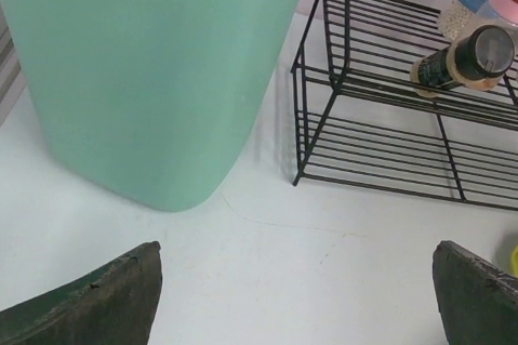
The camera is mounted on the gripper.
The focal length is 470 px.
Q1. If grasping right here misses the black cap at [485, 52], should the retry be further to the right or left in the camera view?
A) left
B) right
A1. B) right

Q2. Suppose the picture were reflected as in a mirror. Where would the black cap at [485, 52] sit relative to the gripper, right or left?
A) right
B) left
A2. B) left

